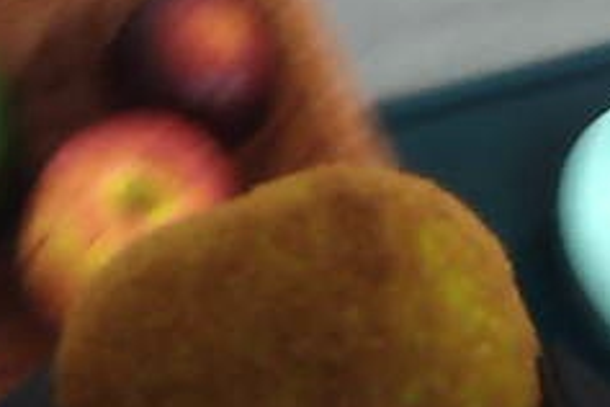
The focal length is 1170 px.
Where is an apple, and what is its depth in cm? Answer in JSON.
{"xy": [196, 52], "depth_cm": 40.3}
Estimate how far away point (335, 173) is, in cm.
11.0
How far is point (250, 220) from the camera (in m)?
0.11
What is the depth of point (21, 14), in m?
0.43
